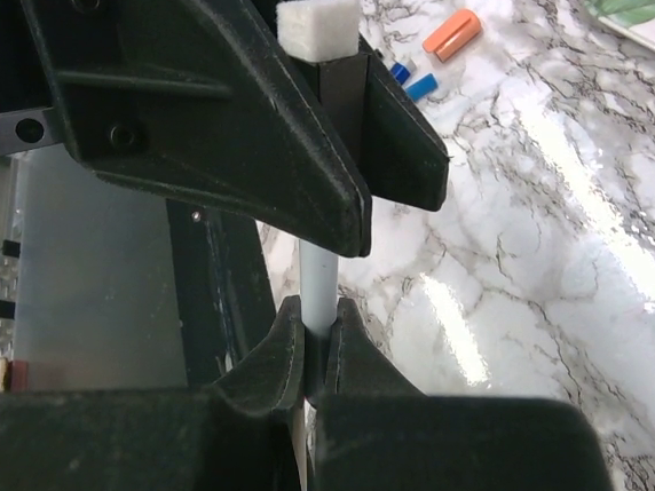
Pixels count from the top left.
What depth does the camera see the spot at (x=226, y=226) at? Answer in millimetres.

473

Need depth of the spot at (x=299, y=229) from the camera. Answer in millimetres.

90

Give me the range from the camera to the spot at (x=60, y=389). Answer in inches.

22.8

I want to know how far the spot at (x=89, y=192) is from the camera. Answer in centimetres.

68.4

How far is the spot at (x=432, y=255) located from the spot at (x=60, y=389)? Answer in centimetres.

52.0

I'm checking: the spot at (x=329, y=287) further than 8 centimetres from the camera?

yes

